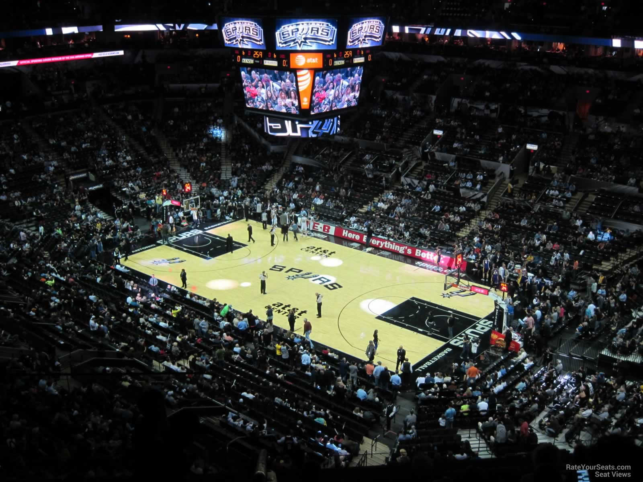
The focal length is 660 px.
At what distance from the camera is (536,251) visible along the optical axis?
35.8 m

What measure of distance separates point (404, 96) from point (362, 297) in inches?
980

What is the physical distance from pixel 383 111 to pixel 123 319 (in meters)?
31.3

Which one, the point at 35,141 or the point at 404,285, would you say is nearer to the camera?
the point at 404,285

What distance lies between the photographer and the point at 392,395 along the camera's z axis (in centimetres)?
2373

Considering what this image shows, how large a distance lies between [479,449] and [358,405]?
4.41 m

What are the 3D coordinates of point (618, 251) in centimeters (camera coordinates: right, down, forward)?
(1541, 55, 3428)

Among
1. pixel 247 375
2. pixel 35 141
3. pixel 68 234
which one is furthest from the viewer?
pixel 35 141

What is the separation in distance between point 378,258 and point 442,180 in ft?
29.1

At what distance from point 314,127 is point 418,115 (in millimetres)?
12529

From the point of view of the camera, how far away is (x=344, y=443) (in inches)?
760

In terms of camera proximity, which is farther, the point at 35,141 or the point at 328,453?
the point at 35,141

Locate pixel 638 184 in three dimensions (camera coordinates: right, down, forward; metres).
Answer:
(18.32, -3.26, 38.22)

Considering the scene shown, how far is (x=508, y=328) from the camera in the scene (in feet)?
92.4

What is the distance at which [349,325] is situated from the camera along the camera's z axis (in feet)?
98.8

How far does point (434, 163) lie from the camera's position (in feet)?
151

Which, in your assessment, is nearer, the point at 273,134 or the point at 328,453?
the point at 328,453

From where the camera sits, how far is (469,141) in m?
46.0

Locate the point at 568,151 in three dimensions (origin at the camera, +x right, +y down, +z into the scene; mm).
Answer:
(16092, -5862, 43156)

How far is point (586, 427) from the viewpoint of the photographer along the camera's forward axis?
20.6 m

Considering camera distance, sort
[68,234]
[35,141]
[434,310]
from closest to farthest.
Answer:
1. [434,310]
2. [68,234]
3. [35,141]

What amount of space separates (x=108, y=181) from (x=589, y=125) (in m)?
33.0

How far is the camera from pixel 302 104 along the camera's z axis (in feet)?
127
